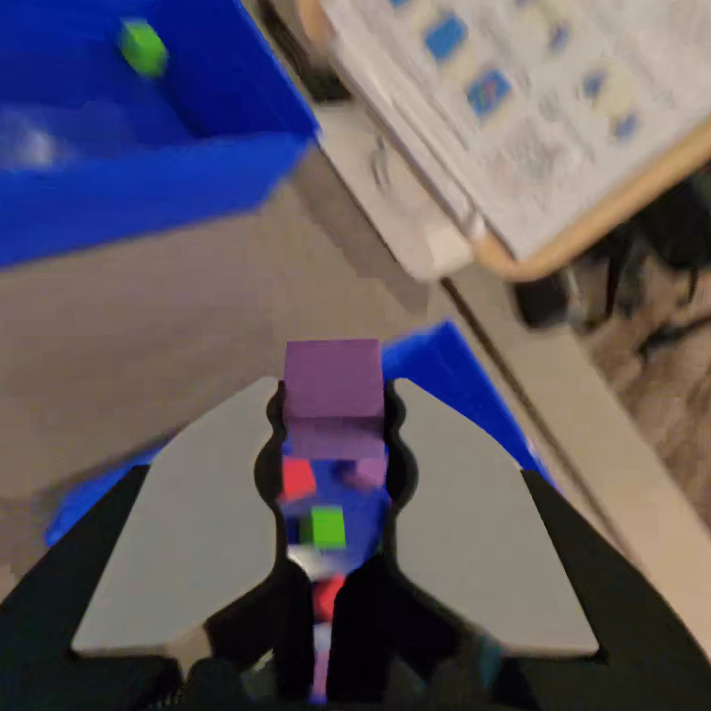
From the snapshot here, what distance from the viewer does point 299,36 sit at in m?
0.622

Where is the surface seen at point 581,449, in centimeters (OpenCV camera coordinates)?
(26.5, 11.7, 55.9)

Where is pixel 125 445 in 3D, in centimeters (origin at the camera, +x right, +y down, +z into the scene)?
(-15.3, 6.3, 30.5)

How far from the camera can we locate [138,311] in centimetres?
35.3

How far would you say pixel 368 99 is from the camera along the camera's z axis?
1.440ft

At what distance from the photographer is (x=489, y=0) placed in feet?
1.392

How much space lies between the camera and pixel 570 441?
555 mm

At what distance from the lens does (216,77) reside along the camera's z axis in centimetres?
43.7

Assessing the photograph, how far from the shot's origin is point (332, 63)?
0.453 m

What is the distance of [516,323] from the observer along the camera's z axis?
0.601 m

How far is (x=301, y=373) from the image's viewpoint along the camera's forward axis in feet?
0.406
